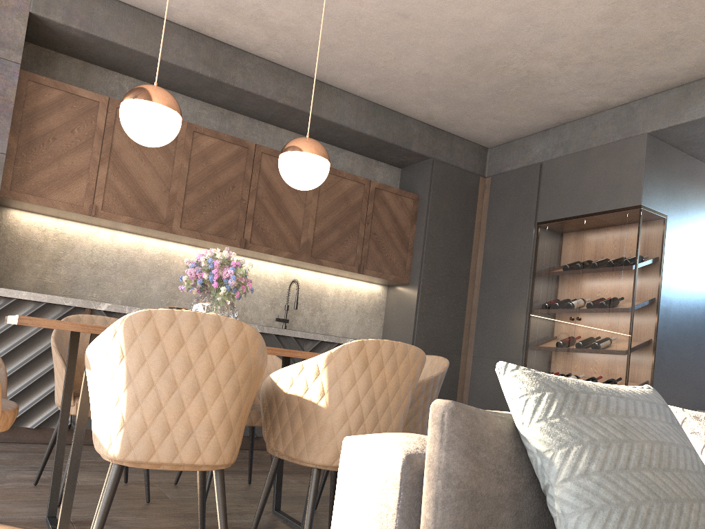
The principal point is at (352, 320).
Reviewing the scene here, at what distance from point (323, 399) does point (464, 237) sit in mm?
4231

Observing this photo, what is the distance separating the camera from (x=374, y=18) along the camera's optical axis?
4.08 meters

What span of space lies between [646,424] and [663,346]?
13.0ft

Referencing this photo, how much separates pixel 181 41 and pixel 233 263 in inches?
109

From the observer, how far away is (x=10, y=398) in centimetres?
378

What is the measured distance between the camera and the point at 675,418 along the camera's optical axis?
4.55ft

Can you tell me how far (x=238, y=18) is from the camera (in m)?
4.28

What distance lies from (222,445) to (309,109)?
152 inches

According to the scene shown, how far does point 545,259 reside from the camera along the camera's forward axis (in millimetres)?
5322

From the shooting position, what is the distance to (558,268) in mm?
5194

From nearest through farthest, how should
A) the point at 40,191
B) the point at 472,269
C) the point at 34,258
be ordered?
the point at 40,191 → the point at 34,258 → the point at 472,269

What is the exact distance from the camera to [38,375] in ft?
12.7

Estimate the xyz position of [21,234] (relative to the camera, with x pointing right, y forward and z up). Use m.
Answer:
(-2.36, 4.34, 0.61)

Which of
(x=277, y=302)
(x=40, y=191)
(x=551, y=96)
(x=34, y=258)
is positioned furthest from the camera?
(x=277, y=302)

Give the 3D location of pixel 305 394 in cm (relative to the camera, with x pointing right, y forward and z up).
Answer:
(-16, 202, -25)

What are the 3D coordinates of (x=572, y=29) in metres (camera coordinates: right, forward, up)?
(1.43, 3.94, 1.88)

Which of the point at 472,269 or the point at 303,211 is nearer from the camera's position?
the point at 303,211

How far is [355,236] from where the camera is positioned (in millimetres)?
5437

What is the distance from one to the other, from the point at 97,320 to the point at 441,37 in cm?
296

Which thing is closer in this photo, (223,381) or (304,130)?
(223,381)

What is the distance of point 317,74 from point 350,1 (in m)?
1.10

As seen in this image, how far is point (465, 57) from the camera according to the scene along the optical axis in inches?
175

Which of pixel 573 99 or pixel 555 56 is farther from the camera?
pixel 573 99
